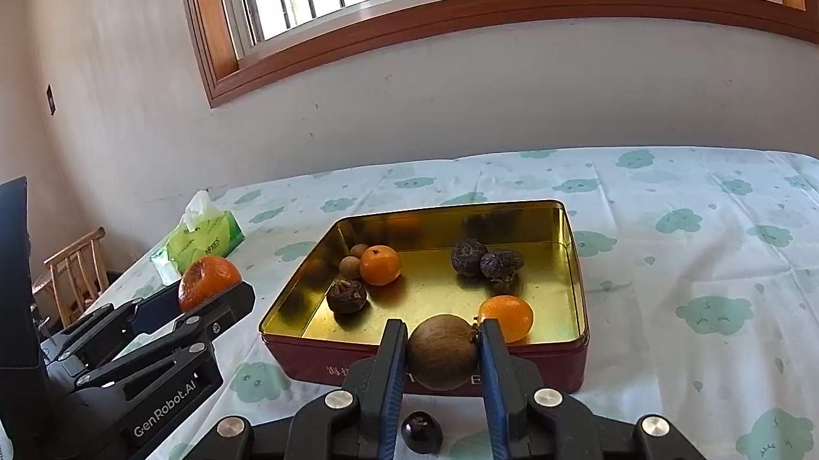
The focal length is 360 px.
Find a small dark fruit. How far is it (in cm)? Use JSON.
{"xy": [421, 434], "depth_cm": 19.2}
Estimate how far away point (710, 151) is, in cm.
46.6
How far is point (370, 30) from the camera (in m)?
0.637
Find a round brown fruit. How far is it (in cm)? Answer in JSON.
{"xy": [441, 347], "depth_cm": 11.1}
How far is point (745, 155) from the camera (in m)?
0.440
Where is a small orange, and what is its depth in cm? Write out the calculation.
Position in the image: (516, 317)
Endpoints: (485, 300), (529, 331)
Span in the image = sqrt((529 - 485)^2 + (331 - 300)^2) = 54 px
Physical span: about 3.9 cm
Depth = focal length * physical span / span in the image = 360 * 3.9 / 54 = 26.0 cm
